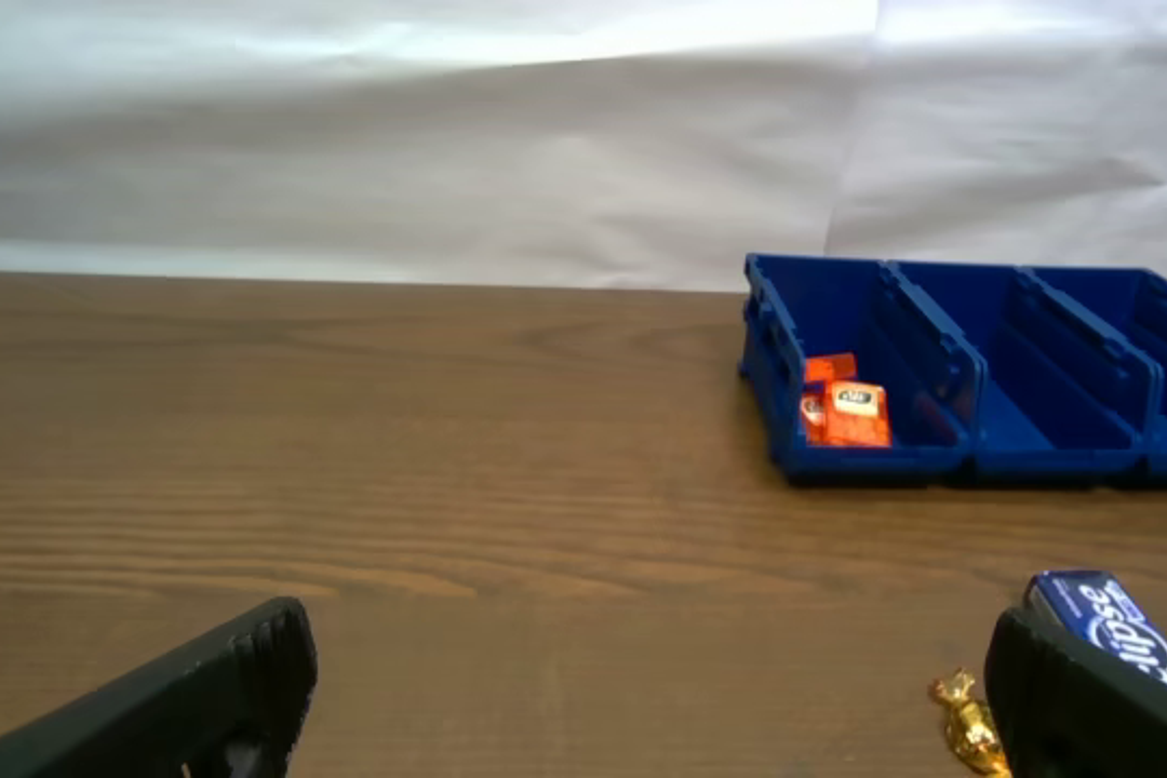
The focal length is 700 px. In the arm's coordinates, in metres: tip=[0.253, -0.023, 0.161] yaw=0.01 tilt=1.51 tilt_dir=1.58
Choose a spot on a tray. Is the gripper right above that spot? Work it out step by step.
Tray: pixel (774, 370)
Going straight down, the gripper lands: below the picture
Gap right in the picture: about 0.069 m
Gap up in the picture: about 0.304 m
Picture right, in the arm's axes = (cos(yaw), sin(yaw)) = (cos(0.01), sin(0.01)) = (1.000, 0.010)
Picture up, in the arm's axes = (-sin(yaw), cos(yaw)) = (-0.010, 1.000)
Move = gap right * picture right + gap up * picture up = 0.069 * (1.000, 0.010) + 0.304 * (-0.010, 1.000) = (0.066, 0.305) m
New position = tip + move = (0.253, -0.023) + (0.066, 0.305) = (0.319, 0.282) m
Distance to move = sqrt(0.066^2 + 0.305^2) = 0.312 m
Lined up (within 0.02 m)? 0.312 >= 0.02, so no
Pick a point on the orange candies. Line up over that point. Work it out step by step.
Orange candies: pixel (843, 407)
Going straight down, the gripper lands: below the picture
Gap right in the picture: about 0.111 m
Gap up in the picture: about 0.293 m
Picture right, in the arm's axes = (cos(yaw), sin(yaw)) = (cos(0.01), sin(0.01)) = (1.000, 0.010)
Picture up, in the arm's axes = (-sin(yaw), cos(yaw)) = (-0.010, 1.000)
Move = gap right * picture right + gap up * picture up = 0.111 * (1.000, 0.010) + 0.293 * (-0.010, 1.000) = (0.108, 0.294) m
New position = tip + move = (0.253, -0.023) + (0.108, 0.294) = (0.361, 0.271) m
Distance to move = sqrt(0.108^2 + 0.294^2) = 0.313 m
Already lined up (within 0.02 m)? 0.313 >= 0.02, so no
